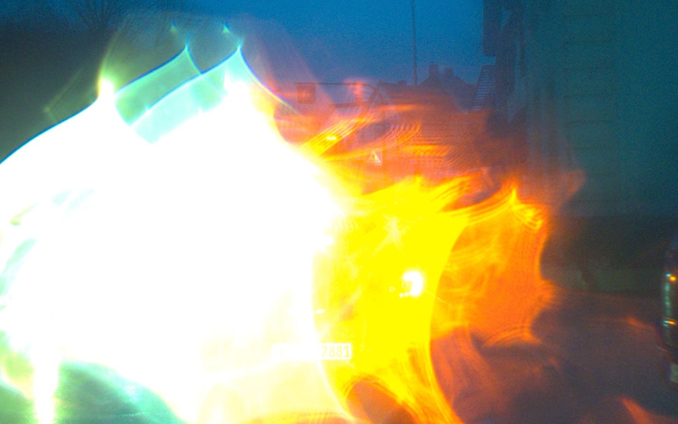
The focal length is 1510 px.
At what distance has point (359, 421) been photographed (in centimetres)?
958

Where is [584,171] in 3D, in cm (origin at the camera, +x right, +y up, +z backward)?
(351, 57, -2158)

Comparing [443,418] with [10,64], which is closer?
[443,418]

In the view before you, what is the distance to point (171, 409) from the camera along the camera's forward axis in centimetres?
954

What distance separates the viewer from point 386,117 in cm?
6816

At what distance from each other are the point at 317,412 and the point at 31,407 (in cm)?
825

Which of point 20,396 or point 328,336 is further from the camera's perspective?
point 20,396

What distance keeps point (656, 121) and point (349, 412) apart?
42.5 ft

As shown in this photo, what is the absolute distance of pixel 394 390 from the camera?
978 cm

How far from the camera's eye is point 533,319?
17.2m

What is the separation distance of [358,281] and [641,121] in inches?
498

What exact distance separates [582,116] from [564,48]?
262 centimetres

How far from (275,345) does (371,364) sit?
2.05 ft

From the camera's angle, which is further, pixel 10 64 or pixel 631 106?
pixel 10 64

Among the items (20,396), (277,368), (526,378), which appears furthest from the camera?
(20,396)

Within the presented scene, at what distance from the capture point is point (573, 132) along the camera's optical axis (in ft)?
75.7

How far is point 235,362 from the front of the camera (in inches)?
380

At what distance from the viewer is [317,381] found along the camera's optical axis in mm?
9604

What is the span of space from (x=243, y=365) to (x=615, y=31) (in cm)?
1318

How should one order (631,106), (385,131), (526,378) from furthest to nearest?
(385,131), (631,106), (526,378)

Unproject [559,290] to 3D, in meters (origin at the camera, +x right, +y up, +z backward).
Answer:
(2.99, -1.05, -20.46)

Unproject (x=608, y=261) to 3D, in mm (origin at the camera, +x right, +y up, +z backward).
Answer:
(3529, -637, -19762)

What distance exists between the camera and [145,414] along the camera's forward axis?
1041 cm
